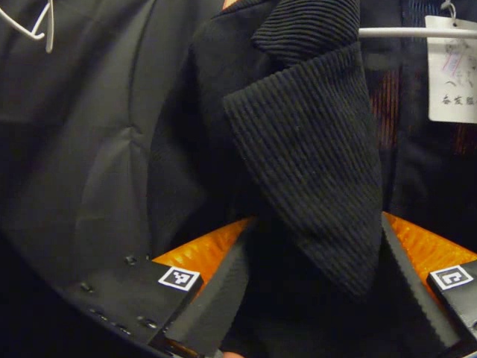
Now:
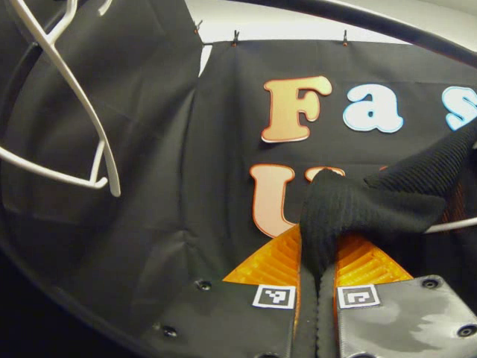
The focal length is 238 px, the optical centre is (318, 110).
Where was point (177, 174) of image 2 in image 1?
[130, 71]
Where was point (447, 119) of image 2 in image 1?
hidden
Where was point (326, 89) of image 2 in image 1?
out of view
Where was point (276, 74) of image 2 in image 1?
out of view
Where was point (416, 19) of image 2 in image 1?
out of view
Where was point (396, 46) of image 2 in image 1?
out of view
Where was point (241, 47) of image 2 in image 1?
out of view
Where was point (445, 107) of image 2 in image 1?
hidden
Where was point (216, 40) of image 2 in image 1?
out of view
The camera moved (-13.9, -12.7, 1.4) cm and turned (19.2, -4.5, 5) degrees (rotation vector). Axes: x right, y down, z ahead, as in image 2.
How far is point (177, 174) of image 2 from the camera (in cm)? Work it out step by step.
In image 1: (130, 71)
Lens distortion: too large to triangulate
Estimated depth ≈ 70.6 cm
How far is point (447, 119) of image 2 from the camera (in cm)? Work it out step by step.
In image 1: hidden, so can't triangulate
Estimated depth ≈ 82.0 cm
